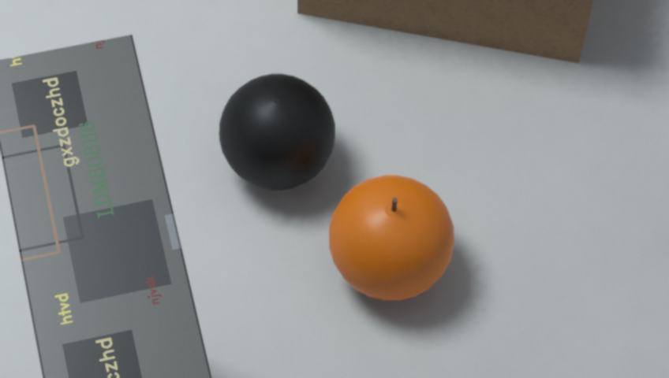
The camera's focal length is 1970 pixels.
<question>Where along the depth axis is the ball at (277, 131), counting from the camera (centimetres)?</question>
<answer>97.7 centimetres.</answer>
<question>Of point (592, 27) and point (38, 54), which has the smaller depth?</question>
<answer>Point (38, 54).</answer>
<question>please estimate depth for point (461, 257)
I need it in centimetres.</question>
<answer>100.7 centimetres.</answer>
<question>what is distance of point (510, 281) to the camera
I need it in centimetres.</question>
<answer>100.1 centimetres.</answer>
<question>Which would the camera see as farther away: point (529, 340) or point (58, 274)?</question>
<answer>Point (529, 340).</answer>
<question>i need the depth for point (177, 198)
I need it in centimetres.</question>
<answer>102.1 centimetres.</answer>
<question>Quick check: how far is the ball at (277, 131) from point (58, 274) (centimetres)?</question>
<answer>30.3 centimetres.</answer>
